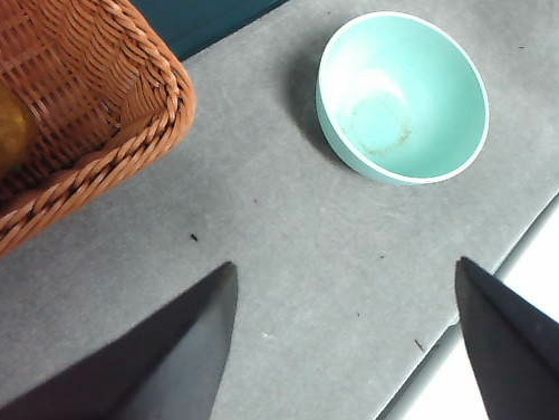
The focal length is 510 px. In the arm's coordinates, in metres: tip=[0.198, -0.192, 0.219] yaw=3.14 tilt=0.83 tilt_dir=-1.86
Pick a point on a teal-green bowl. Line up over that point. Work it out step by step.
Teal-green bowl: at (403, 106)
Going straight down, the gripper lands at: (250, 341)
Gap right in the image ≈ 0.103 m
Gap up in the image ≈ 0.171 m
Image right, in the arm's axes = (cos(yaw), sin(yaw)) = (cos(3.14), sin(3.14)) = (-1.000, 0.002)
Image up, in the arm's axes = (-sin(yaw), cos(yaw)) = (-0.002, -1.000)
Move = gap right × image right + gap up × image up = 0.103 × (-1.000, 0.002) + 0.171 × (-0.002, -1.000) = (-0.103, -0.171) m
Goal = tip + move = (0.198, -0.192) + (-0.103, -0.171) = (0.095, -0.363) m
Distance to move = √((-0.103)² + (-0.171)²) = 0.200 m
Lined up before moving (within 0.02 m)? 0.200 ≥ 0.02, so no
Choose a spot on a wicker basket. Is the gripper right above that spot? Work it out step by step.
Wicker basket: at (108, 93)
Going straight down, the gripper lands at: (250, 341)
Gap right in the image ≈ -0.096 m
Gap up in the image ≈ 0.133 m
Image right, in the arm's axes = (cos(yaw), sin(yaw)) = (cos(3.14), sin(3.14)) = (-1.000, 0.002)
Image up, in the arm's axes = (-sin(yaw), cos(yaw)) = (-0.002, -1.000)
Move = gap right × image right + gap up × image up = -0.096 × (-1.000, 0.002) + 0.133 × (-0.002, -1.000) = (0.096, -0.133) m
Goal = tip + move = (0.198, -0.192) + (0.096, -0.133) = (0.294, -0.325) m
Distance to move = √(0.096² + (-0.133)²) = 0.164 m
Lined up (within 0.02 m)? 0.164 ≥ 0.02, so no
